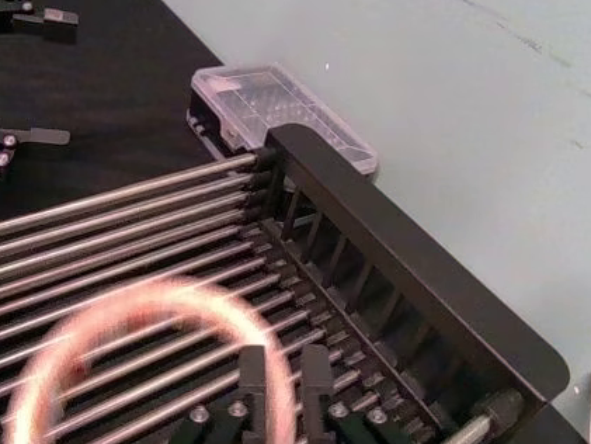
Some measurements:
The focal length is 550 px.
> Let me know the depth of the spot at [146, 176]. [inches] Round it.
17 in
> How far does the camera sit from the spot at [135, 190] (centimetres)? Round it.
30 cm
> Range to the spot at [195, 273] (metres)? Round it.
0.35 m
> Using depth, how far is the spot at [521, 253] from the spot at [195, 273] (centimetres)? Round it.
20 cm
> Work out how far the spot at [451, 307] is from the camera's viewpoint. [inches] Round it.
11 in
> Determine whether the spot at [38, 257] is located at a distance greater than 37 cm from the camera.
Nope
